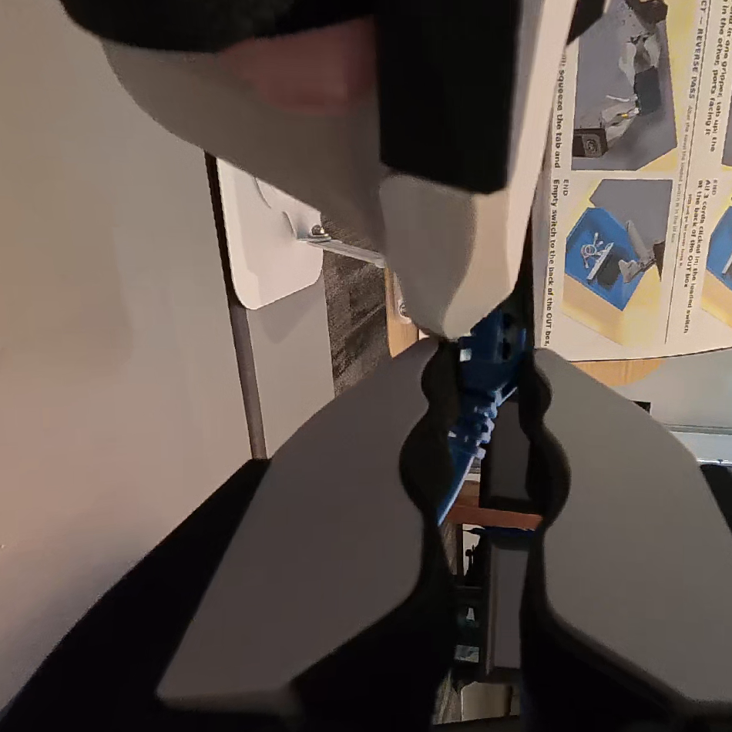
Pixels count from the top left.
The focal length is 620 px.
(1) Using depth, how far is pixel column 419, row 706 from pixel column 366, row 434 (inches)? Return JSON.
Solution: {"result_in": 1.6}
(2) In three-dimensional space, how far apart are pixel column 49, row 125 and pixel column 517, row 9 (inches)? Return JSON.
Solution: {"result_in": 13.7}
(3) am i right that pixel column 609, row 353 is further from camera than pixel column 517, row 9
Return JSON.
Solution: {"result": true}
